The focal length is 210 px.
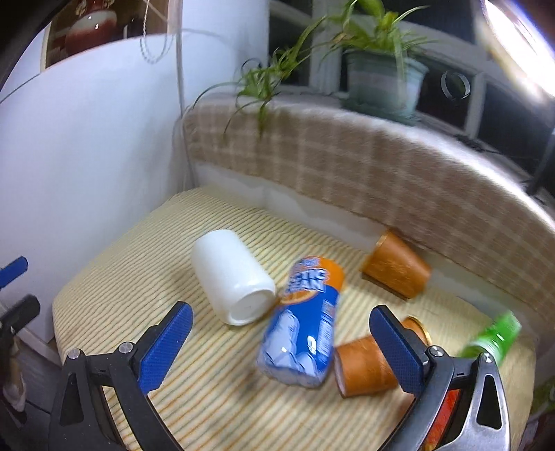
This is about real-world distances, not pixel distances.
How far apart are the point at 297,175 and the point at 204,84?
355mm

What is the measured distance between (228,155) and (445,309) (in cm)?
46.6

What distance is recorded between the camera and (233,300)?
19.4cm

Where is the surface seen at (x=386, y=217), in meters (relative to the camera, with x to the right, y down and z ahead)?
(0.149, -0.033, 0.271)

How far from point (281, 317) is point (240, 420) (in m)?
0.118

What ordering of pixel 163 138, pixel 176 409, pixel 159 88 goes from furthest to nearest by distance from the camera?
1. pixel 163 138
2. pixel 159 88
3. pixel 176 409

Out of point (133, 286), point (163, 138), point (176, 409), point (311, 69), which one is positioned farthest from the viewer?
point (311, 69)

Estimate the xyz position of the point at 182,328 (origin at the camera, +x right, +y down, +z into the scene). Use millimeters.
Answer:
(-50, 45, 94)

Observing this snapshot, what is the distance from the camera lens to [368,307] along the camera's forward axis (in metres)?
0.253

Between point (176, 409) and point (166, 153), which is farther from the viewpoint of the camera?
point (166, 153)

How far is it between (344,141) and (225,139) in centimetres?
23.0

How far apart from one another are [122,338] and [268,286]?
0.208 meters

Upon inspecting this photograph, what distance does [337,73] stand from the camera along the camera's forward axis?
30.07 inches

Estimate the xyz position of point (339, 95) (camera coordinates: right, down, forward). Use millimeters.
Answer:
(293, -717, 846)

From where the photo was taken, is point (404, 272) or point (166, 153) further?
point (166, 153)

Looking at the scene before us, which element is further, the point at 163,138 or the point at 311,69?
the point at 311,69

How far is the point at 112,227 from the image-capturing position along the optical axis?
375 millimetres

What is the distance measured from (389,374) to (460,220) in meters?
0.205

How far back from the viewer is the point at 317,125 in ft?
0.842

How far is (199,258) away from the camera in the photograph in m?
0.235

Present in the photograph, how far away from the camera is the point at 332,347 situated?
173mm

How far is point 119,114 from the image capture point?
0.907 feet

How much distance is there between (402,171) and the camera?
22.3 centimetres
